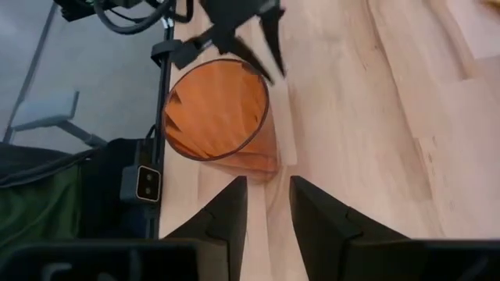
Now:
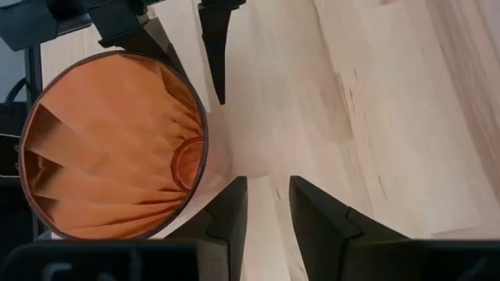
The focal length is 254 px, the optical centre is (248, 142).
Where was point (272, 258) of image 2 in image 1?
out of view
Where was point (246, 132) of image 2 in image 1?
[327, 183]
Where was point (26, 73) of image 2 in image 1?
[157, 121]
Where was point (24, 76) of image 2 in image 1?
[155, 122]
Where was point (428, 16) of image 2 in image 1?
out of view
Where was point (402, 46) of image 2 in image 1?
[484, 117]
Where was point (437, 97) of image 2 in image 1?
out of view
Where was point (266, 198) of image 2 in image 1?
hidden
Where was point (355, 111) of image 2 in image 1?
[435, 174]
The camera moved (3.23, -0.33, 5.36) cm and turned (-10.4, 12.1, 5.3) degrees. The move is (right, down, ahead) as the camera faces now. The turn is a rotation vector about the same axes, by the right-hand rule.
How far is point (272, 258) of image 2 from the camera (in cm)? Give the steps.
Match in image 1: out of view, so can't triangulate
Depth ≈ 24.3 cm
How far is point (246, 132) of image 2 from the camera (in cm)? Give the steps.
Match in image 1: (327, 183)
Lens distortion: small
Corrected for the turn = (327, 183) rotated by (10.4, -12.1, -5.3) degrees = (272, 131)
Shift in x = 272 - 246 = 26 px
Pixels from centre = 272 - 248 = 24 px
Depth = (focal length × move right - pixels from centre × move ahead) / shift = (254 × 3.23 - 24 × 5.36) / 26 = (820.42 - 128.64) / 26 = 691.78 / 26 = 26.6 cm
